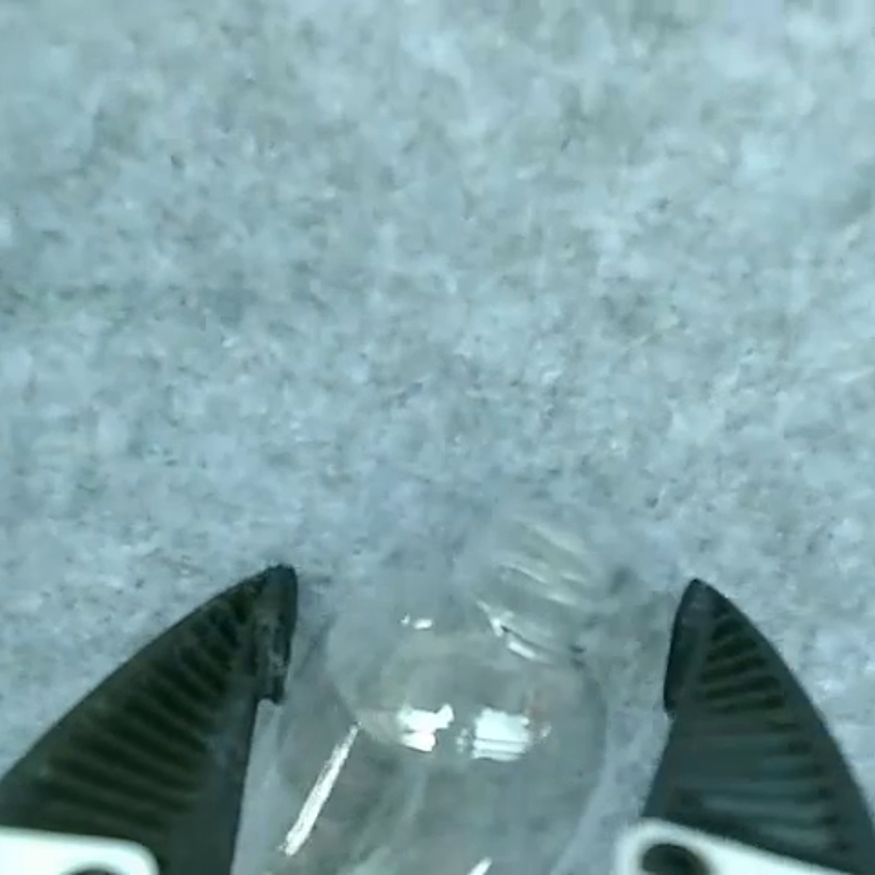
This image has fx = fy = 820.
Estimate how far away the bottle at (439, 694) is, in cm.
12.5
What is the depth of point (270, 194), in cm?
10.1
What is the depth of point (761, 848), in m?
0.074
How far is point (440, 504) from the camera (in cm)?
11.7
